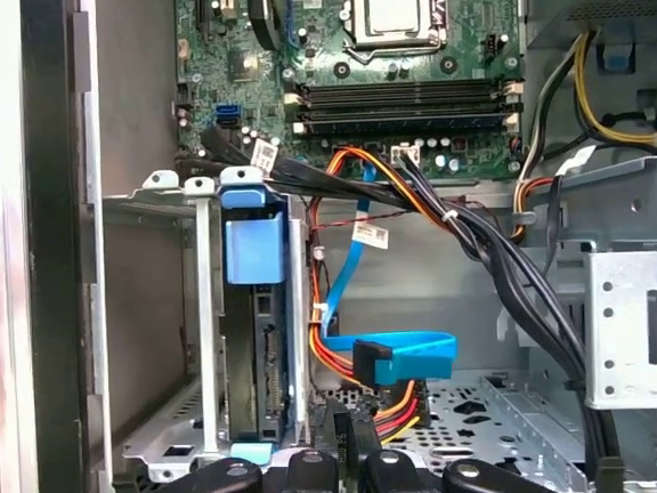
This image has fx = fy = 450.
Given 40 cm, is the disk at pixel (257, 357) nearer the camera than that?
yes
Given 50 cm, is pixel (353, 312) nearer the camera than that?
yes
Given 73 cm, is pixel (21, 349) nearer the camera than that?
yes
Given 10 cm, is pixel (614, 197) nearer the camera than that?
no
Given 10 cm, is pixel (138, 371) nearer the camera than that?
no
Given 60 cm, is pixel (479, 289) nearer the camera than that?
yes
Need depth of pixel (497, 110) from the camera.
31.2 cm
